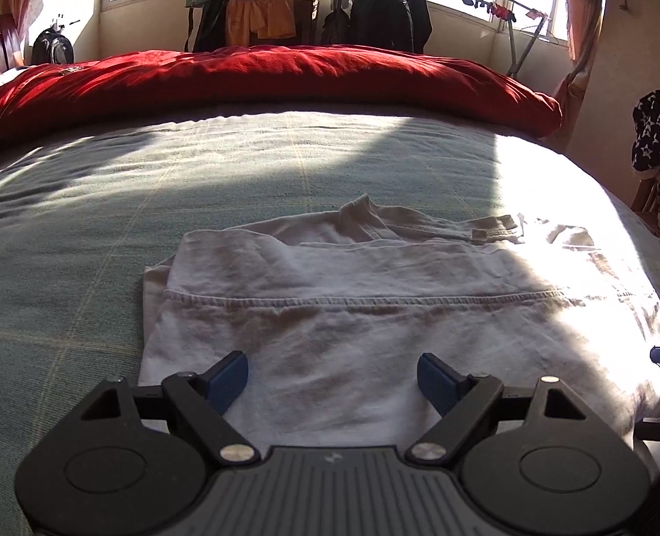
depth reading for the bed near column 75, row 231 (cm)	23.0
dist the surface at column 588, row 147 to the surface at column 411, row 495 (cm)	204.8
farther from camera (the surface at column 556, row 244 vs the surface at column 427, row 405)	surface at column 556, row 244
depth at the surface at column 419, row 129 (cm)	51.8
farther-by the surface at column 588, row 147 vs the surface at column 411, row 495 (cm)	125.6
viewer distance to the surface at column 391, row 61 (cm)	62.9
